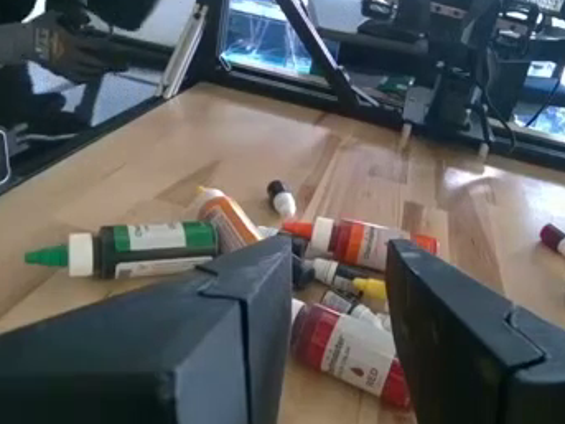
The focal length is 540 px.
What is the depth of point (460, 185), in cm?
60.8
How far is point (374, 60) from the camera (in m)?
1.005
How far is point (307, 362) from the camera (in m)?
0.309
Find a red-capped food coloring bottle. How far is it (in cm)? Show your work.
Location: (341, 347)
Opposite edges: (343, 380), (370, 324)
Apparent size = √((370 - 343)² + (380 - 324)²) = 62 px
True size ≈ 3.4 cm
Distance = focal length · true size / apparent size = 540 · 3.4 / 62 = 29.6 cm
